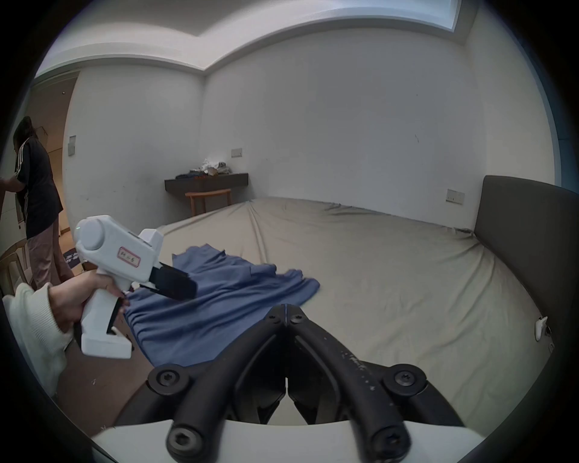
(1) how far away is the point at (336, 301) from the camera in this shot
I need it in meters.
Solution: ~0.389 m
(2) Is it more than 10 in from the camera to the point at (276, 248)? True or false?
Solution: true
